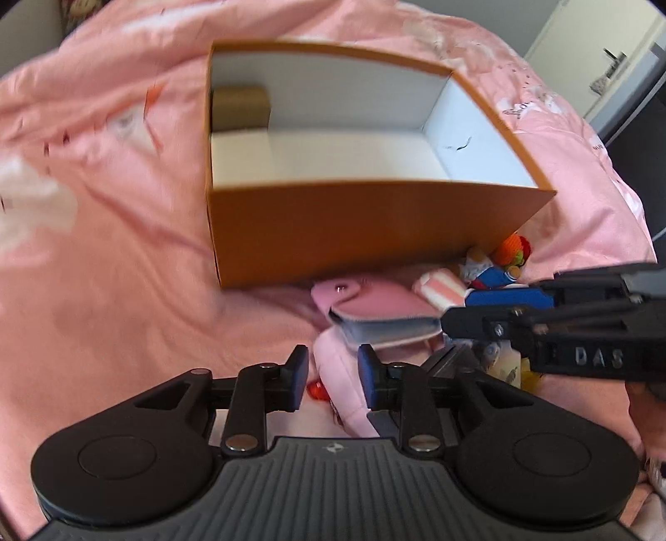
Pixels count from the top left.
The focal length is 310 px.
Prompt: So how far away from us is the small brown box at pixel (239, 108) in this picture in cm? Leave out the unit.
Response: 26.4

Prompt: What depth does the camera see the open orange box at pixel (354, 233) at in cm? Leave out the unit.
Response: 20.9

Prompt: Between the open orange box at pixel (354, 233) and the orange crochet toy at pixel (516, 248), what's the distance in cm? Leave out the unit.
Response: 23.1

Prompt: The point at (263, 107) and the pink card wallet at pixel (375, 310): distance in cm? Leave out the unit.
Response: 22.6

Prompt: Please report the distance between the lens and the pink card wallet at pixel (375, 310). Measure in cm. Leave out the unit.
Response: 20.4

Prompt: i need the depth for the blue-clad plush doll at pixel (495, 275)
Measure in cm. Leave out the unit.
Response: 28.5

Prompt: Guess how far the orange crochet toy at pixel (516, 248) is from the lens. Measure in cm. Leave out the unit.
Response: 32.1

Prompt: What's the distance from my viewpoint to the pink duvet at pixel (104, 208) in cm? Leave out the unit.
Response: 21.3

